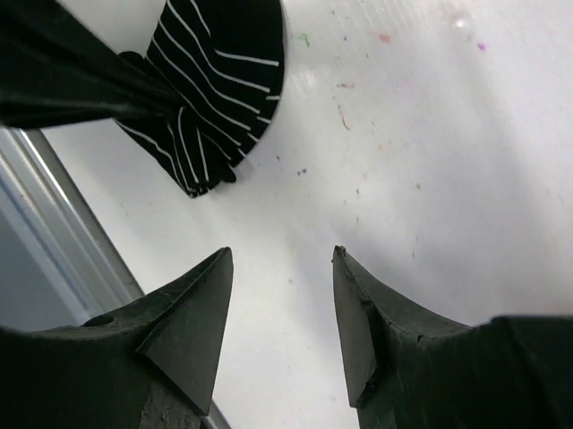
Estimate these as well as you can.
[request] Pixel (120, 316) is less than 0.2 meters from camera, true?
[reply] Yes.
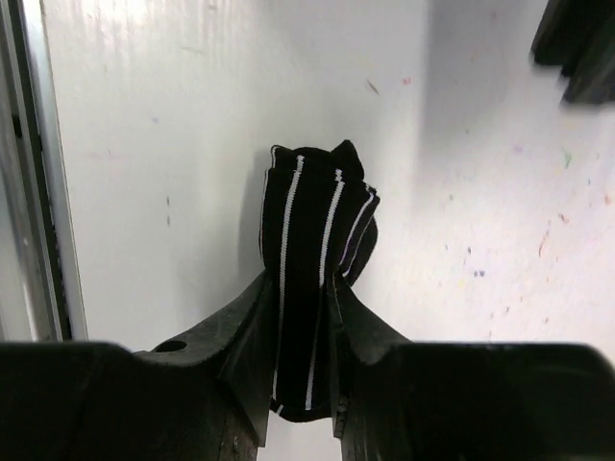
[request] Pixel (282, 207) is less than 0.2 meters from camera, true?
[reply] Yes.
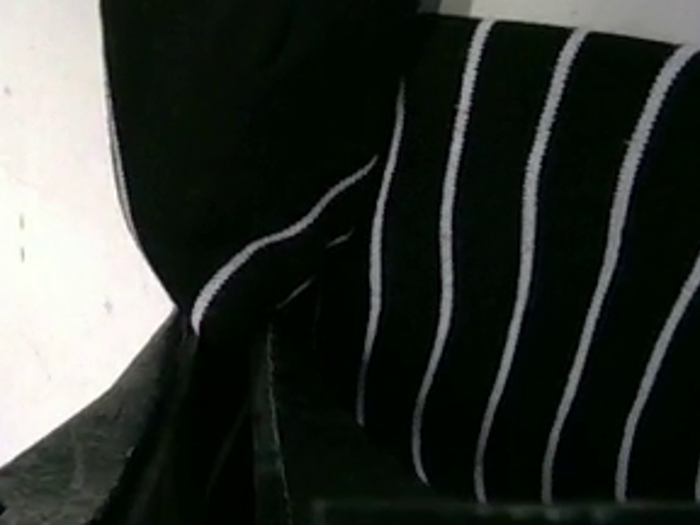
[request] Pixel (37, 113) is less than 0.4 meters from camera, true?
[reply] Yes.
